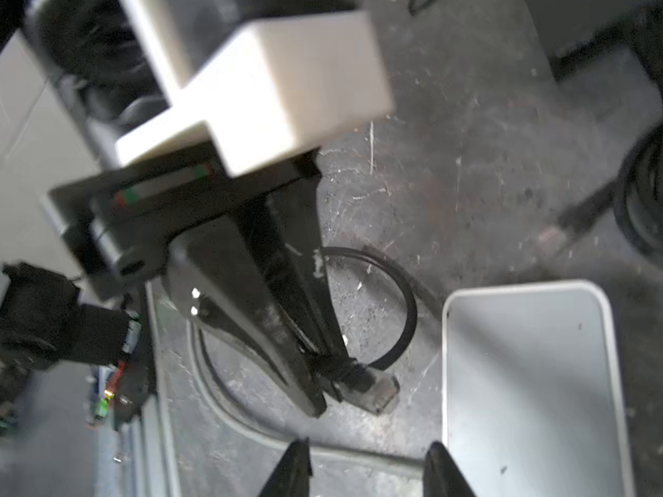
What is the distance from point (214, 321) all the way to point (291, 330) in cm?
4.3

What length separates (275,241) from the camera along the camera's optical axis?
138 mm

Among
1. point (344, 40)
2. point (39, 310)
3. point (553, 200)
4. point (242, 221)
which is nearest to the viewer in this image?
point (344, 40)

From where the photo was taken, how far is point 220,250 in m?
0.124

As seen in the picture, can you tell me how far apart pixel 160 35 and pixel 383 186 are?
0.693 feet

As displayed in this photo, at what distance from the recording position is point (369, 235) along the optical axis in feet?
0.871

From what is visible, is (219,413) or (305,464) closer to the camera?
(305,464)

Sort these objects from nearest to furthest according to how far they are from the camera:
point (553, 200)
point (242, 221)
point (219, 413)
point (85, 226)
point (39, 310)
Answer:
1. point (85, 226)
2. point (242, 221)
3. point (553, 200)
4. point (219, 413)
5. point (39, 310)

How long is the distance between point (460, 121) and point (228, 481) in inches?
11.93

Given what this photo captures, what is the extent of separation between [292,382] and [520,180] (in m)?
0.165

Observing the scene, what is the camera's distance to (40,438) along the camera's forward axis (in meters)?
0.574

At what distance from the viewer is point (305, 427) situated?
0.794ft

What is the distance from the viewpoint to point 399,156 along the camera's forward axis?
27.2 centimetres

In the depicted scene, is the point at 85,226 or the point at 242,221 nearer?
the point at 85,226

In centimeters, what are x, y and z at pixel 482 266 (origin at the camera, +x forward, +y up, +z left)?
(19.6, -1.0, -8.7)

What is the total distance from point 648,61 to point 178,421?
1.392ft

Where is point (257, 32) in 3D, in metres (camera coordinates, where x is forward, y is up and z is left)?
(0.059, 0.033, 0.012)

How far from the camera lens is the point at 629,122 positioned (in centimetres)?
16.8

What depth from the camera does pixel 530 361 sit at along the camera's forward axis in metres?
0.141

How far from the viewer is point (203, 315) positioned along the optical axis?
0.521 ft

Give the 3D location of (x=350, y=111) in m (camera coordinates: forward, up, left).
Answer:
(0.071, 0.025, -0.004)

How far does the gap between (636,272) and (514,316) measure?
60 millimetres

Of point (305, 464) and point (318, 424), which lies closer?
point (305, 464)
